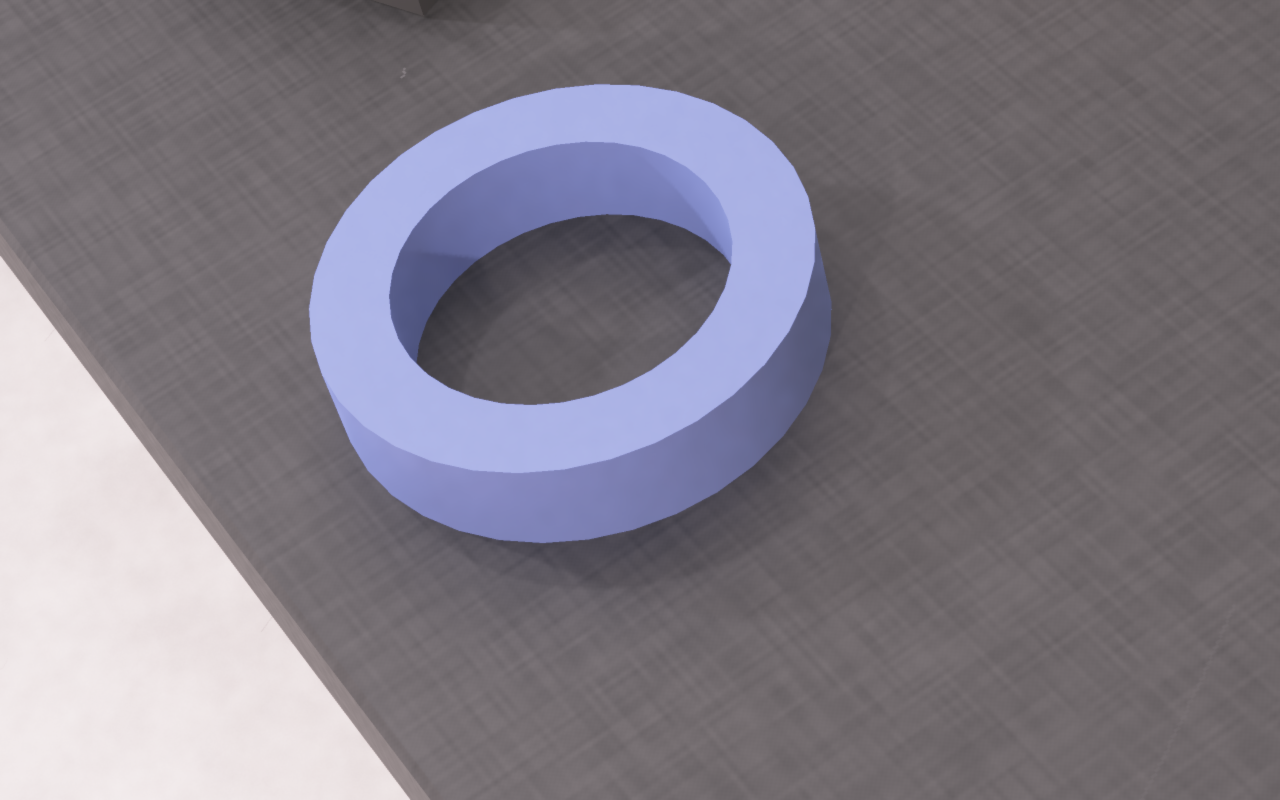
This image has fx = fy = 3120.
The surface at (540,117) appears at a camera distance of 707 mm.
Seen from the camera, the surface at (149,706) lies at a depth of 1746 mm.
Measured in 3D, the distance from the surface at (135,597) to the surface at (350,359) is 1158 mm.
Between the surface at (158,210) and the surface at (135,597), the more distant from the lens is the surface at (135,597).
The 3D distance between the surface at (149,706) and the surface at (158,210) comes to 1035 mm.
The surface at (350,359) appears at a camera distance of 670 mm.
